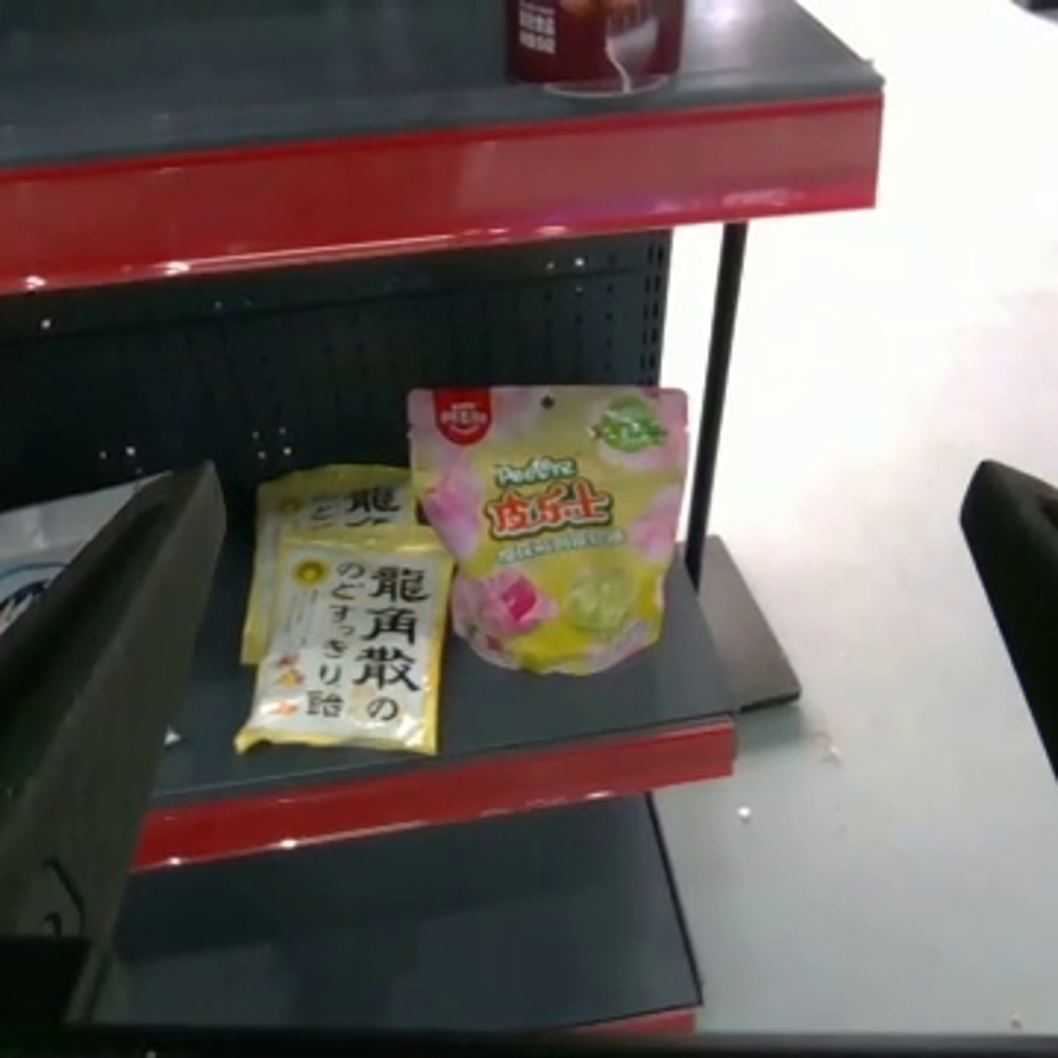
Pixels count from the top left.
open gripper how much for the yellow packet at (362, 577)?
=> Looks like 11.9 centimeters.
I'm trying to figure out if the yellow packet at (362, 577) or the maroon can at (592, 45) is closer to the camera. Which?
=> The maroon can is nearer.
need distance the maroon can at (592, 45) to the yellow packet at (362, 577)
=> Around 47.0 centimeters, point to point.
